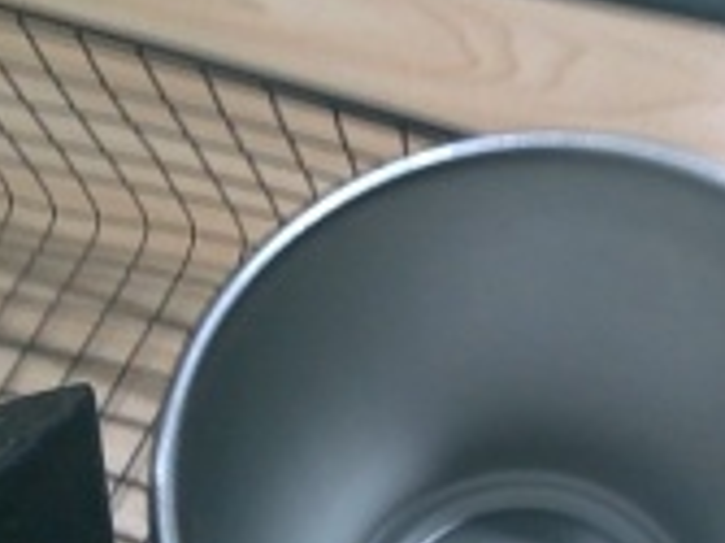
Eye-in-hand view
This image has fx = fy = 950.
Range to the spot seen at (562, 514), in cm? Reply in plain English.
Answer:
It's roughly 14.1 cm from the lens.
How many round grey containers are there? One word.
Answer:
One
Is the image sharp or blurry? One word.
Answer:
Blurry
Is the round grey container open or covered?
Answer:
It is open, with its inside visible.
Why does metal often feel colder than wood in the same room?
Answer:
Metal conducts heat away from your skin faster than wood does.
